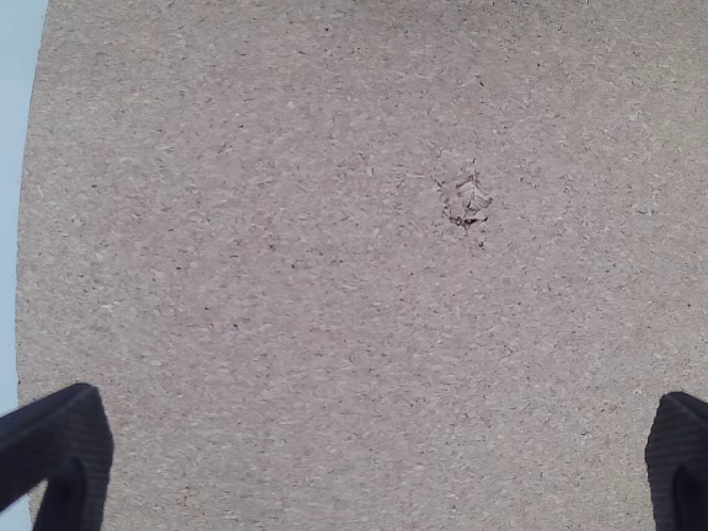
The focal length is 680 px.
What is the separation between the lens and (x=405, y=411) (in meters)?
0.170

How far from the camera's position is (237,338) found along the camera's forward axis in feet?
0.548

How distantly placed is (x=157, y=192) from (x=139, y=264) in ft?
0.062

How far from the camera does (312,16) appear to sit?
0.541 feet

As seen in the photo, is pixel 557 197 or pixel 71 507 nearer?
pixel 71 507

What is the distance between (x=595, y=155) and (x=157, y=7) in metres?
0.124

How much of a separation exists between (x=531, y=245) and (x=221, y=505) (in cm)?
10.7

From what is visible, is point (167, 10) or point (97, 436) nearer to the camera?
point (97, 436)

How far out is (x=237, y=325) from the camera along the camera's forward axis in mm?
167

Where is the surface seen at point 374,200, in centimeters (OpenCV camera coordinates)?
(0.5, -1.6, 16.7)

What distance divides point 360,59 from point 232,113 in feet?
0.115

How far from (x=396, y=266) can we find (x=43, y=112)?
10.5cm

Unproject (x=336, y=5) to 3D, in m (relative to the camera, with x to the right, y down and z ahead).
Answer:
(-0.005, -0.068, 0.165)

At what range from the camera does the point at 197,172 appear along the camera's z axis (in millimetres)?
165

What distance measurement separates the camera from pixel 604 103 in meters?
0.169

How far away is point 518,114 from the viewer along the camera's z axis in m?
0.168

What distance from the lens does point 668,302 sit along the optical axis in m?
0.172

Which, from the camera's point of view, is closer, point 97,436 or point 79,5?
point 97,436

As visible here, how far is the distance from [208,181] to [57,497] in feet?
0.323

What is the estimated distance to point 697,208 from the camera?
0.172 metres

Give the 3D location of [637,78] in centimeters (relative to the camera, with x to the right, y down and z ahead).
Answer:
(7.9, -5.3, 16.9)
